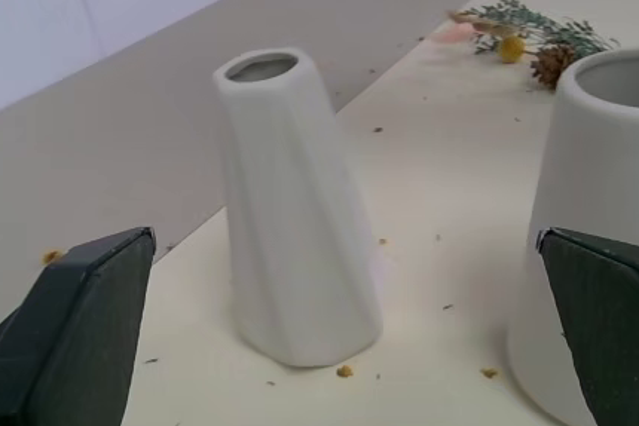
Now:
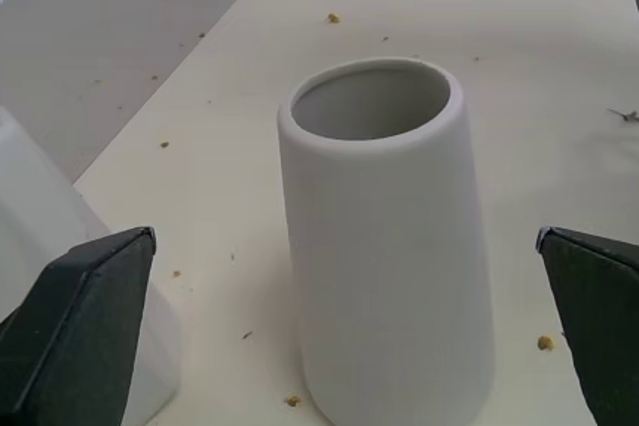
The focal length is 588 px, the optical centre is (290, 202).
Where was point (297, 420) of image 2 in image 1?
[491, 390]
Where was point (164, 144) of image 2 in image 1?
[378, 130]
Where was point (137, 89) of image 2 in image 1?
[355, 78]
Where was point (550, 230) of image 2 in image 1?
on the gripper
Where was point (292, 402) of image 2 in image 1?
[488, 374]
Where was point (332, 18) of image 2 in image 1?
hidden
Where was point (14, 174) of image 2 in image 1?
[305, 102]
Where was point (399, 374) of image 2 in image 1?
hidden
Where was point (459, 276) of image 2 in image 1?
out of view
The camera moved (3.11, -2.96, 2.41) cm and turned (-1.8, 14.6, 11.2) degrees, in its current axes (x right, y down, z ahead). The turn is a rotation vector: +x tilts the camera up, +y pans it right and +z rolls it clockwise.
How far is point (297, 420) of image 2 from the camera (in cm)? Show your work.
In image 1: (491, 390)
Lens distortion: small
Without the rotation = (491, 390) rotated by (1.8, -14.6, -11.2) degrees = (362, 334)
Shift in y = 334 - 420 = -86 px
Pixels from centre = 334 - 202 = 132 px
Depth = (focal length * move down - pixels from centre * move ahead) / shift = (588 * (-2.96) - 132 * 2.41) / (-86) = (-1740.48 - 318.12) / (-86) = -2058.6 / (-86) = 23.9 cm
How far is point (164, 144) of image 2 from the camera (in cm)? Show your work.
In image 1: (378, 130)
Lens distortion: small
Without the rotation = (378, 130) rotated by (1.8, -14.6, -11.2) degrees = (211, 110)
Shift in x = 211 - 164 = 47 px
Pixels from centre = 211 - 290 = -79 px
Depth = (focal length * move right - pixels from centre * move ahead) / shift = (588 * 3.11 - (-79) * 2.41) / 47 = (1828.68 - (-190.39)) / 47 = 2019.07 / 47 = 43.0 cm
